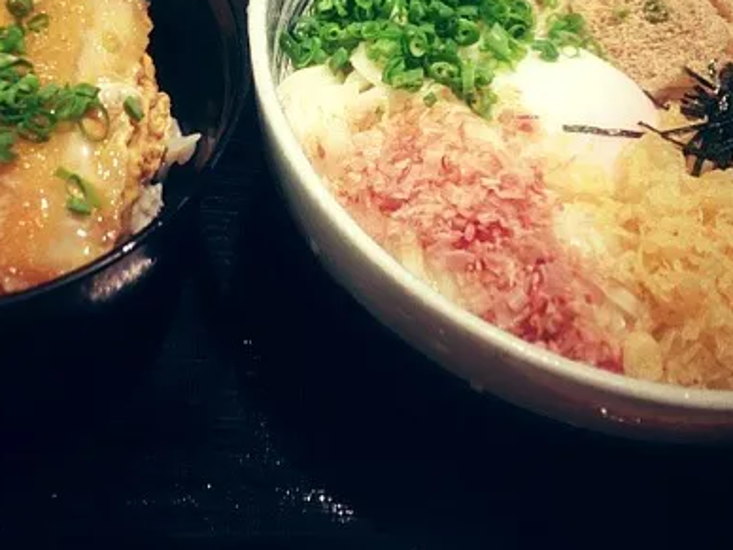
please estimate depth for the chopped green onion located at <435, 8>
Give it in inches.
14.1 in
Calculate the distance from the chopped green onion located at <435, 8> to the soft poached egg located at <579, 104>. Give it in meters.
0.049 m
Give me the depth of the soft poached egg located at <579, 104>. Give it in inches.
13.7 in
